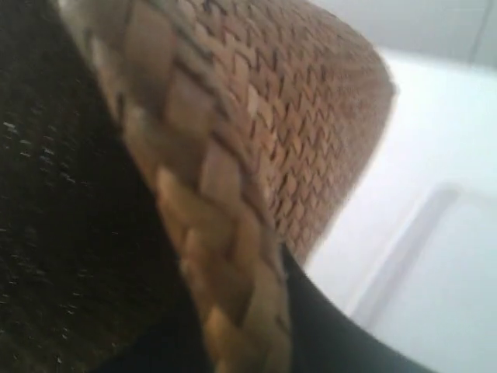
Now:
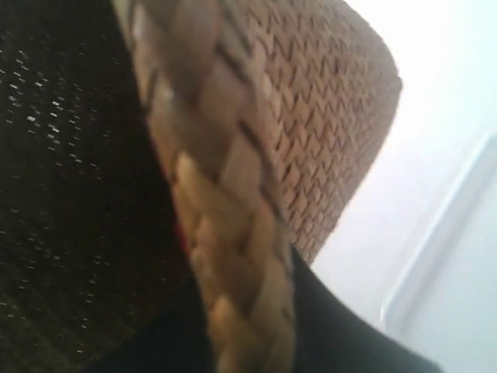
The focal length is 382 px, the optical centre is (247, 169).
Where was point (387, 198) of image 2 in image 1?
[344, 223]
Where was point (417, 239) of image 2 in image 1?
[373, 264]
